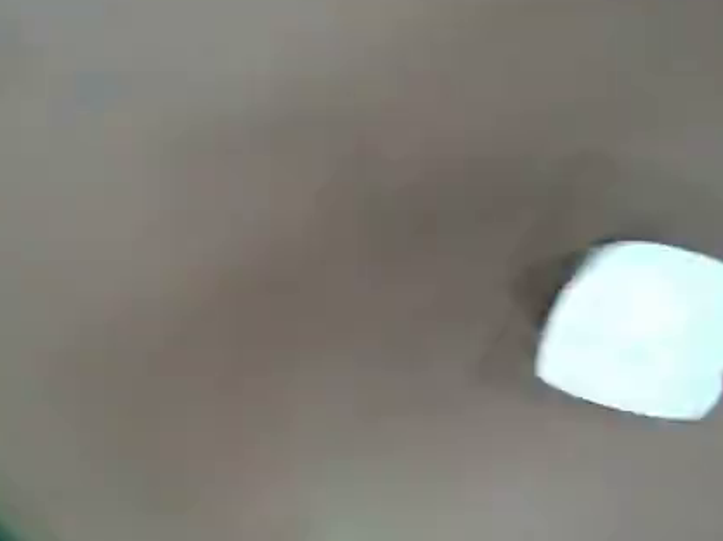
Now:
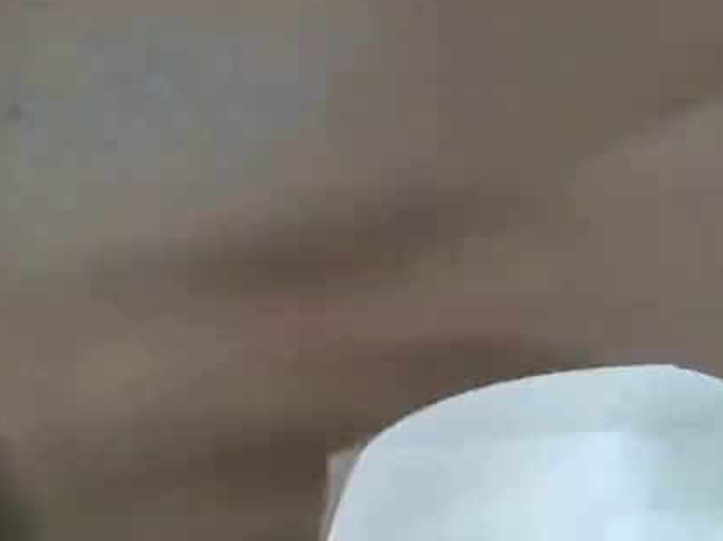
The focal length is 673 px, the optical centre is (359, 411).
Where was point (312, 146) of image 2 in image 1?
out of view
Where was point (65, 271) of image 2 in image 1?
out of view
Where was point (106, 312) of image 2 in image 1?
out of view
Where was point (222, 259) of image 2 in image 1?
out of view
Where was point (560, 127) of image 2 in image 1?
out of view
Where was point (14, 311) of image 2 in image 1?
out of view
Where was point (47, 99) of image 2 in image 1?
out of view
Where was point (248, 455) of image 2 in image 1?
out of view
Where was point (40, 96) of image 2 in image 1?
out of view
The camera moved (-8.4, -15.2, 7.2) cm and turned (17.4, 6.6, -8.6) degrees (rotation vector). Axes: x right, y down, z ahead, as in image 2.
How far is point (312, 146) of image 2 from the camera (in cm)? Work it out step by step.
Match in image 1: out of view, so can't triangulate
Depth by eye ≈ 25.8 cm
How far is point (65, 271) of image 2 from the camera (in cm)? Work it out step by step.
Match in image 1: out of view, so can't triangulate
Depth by eye ≈ 25.9 cm
